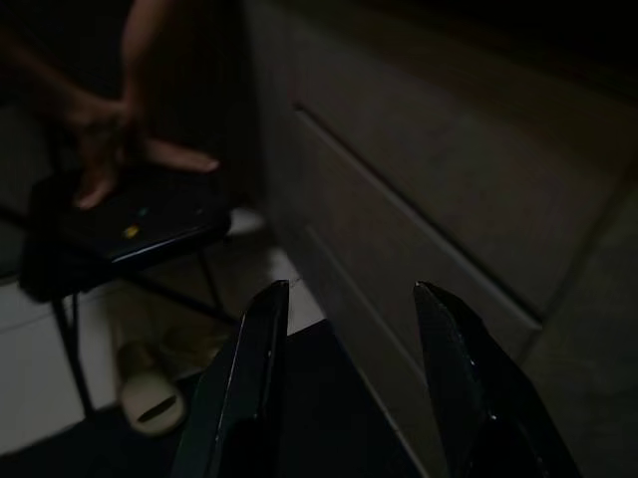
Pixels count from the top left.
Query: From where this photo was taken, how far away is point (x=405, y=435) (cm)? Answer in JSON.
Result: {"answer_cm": 74.4}
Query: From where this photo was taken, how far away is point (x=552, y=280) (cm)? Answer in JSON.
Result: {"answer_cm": 29.5}
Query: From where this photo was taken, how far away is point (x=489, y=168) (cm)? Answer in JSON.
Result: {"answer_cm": 31.3}
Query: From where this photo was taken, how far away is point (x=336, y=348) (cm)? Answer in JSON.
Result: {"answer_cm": 92.4}
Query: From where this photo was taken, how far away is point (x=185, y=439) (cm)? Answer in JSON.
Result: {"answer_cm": 6.5}
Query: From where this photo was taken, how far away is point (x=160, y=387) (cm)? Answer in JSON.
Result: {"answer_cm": 84.2}
